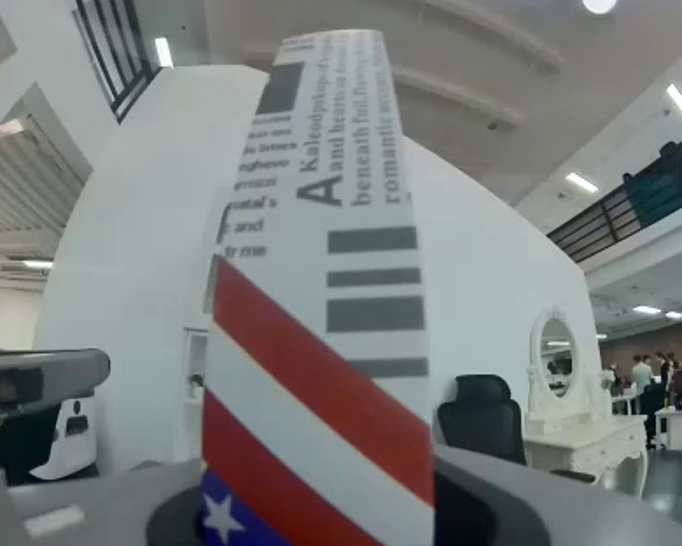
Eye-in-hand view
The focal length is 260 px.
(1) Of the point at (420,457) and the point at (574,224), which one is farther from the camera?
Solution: the point at (574,224)
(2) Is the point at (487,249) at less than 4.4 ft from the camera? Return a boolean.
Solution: false
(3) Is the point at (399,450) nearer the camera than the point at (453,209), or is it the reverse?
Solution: the point at (399,450)
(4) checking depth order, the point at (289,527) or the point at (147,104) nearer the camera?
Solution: the point at (289,527)
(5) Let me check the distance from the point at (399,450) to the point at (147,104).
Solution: approx. 8.0 ft
